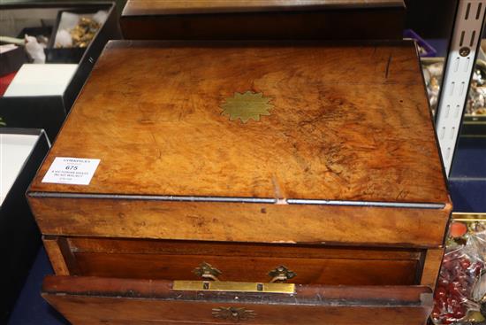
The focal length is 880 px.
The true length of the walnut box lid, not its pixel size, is 0.286m.
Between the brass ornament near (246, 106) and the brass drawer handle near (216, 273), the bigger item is the brass drawer handle.
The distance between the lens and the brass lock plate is 0.660m.
